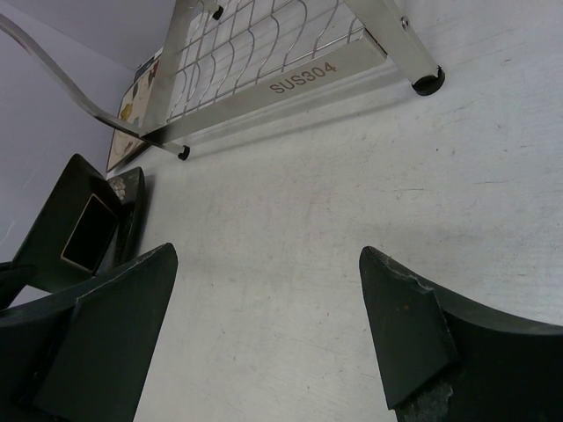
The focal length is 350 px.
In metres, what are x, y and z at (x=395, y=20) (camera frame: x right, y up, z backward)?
(0.069, 0.119, -0.208)

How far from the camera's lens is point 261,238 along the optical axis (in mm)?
355

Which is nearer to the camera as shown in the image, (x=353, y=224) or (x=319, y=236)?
(x=353, y=224)

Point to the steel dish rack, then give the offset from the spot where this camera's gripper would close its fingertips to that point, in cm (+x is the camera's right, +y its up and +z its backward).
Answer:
(290,75), offset (1.3, 12.8, -12.3)

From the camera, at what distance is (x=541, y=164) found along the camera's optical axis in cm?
19.7

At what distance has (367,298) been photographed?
5.47 inches

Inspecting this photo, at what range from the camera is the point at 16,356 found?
61mm

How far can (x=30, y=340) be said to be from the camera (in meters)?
0.064

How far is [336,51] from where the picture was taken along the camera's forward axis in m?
0.237

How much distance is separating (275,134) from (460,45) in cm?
19.5

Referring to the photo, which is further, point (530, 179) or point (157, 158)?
point (157, 158)

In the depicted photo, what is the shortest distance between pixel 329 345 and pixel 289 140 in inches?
8.18

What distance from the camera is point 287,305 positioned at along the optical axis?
30.7 cm

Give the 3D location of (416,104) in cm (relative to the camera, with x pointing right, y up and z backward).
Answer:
(10.5, 8.7, -26.7)

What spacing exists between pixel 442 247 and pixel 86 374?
0.209 m

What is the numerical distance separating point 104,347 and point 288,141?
11.89 inches

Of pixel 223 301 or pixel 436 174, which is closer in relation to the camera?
pixel 436 174

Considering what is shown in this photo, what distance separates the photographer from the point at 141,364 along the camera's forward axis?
11.5 cm
